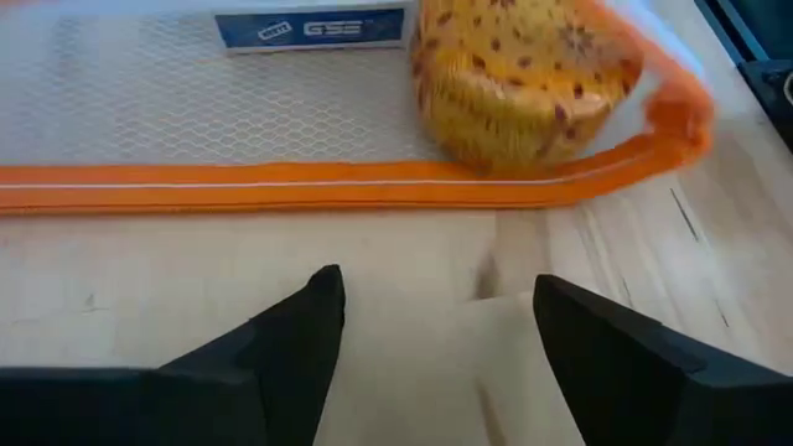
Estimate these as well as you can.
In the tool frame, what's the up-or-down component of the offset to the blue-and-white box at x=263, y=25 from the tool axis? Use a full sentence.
In the tool frame, the up-or-down offset from the tool line to the blue-and-white box is 7.3 cm up.

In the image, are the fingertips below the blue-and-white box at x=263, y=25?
Yes.

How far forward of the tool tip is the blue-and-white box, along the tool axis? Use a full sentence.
The remaining forward travel before the fingers are even with the blue-and-white box is 5.0 cm.

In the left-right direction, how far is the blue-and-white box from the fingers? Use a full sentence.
Lining my fingers up with the blue-and-white box takes a sideways move of 5.6 cm left.

